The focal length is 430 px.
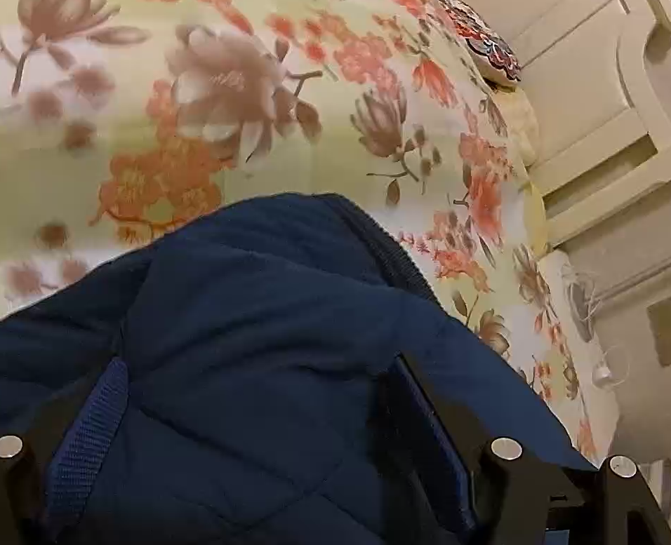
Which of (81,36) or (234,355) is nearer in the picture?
(234,355)

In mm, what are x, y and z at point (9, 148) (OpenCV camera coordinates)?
(-127, -49, 131)

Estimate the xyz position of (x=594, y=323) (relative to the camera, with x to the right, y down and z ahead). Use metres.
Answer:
(0.724, 0.144, 1.041)

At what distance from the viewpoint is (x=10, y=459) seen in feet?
0.188

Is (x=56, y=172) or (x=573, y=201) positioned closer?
(x=56, y=172)

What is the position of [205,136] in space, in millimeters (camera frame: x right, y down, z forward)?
(-61, -65, 193)

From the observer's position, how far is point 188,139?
0.187m

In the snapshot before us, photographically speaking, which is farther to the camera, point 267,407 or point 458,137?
point 458,137

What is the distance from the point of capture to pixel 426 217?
0.336m

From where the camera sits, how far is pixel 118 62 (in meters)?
0.162

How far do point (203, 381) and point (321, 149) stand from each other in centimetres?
17.5

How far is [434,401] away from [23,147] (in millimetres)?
171

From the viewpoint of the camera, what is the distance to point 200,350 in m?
0.111

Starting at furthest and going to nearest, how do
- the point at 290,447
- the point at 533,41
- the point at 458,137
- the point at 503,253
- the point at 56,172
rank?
the point at 533,41 → the point at 503,253 → the point at 458,137 → the point at 56,172 → the point at 290,447

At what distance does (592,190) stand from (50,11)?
3.828 ft

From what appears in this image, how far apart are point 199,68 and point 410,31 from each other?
0.792 feet

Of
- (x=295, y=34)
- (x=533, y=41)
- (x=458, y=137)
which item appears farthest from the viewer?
(x=533, y=41)

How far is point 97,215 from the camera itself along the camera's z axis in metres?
0.164

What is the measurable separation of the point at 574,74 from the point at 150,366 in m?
1.188

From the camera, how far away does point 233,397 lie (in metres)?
0.107

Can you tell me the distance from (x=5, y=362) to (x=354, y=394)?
102mm

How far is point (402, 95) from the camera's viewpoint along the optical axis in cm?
30.6

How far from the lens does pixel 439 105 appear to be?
34.5 cm
